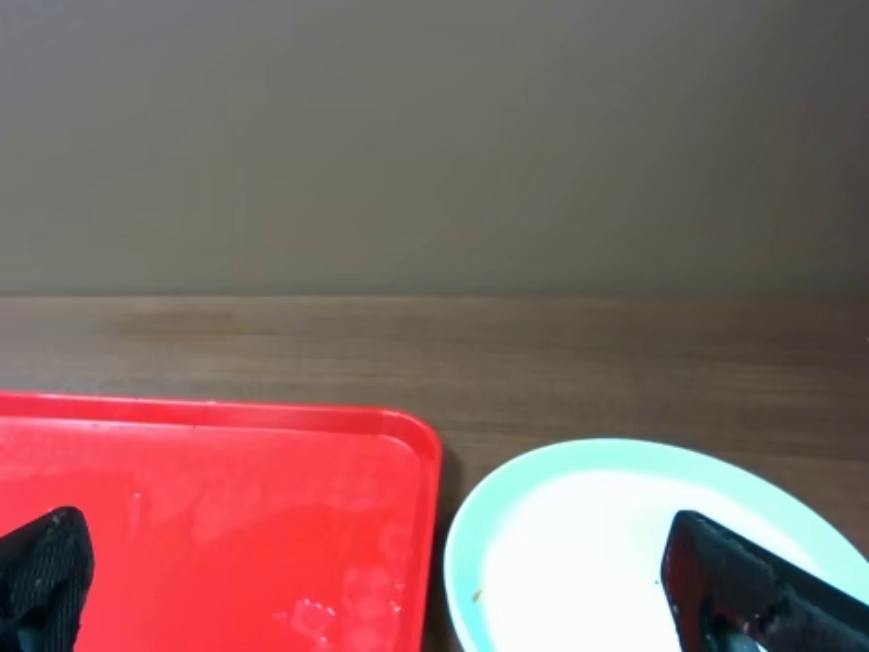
Measured left/right from the fingertips, the red tray at (258,505) sits 73 mm to the left.
